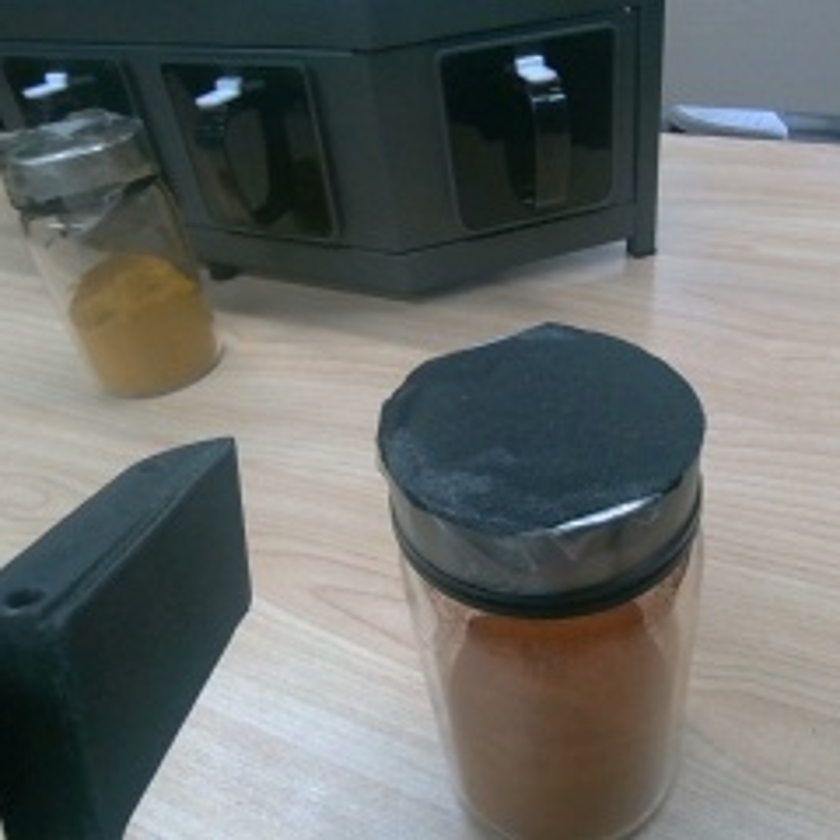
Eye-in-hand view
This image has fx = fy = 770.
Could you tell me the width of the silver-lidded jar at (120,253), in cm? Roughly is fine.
5 cm.
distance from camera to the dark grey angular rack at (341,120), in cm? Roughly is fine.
33 cm.
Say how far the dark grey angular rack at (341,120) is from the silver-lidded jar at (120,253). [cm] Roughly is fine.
11 cm.
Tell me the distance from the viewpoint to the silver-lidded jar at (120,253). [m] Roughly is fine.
0.29 m.
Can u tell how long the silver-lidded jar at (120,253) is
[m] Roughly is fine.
0.11 m.
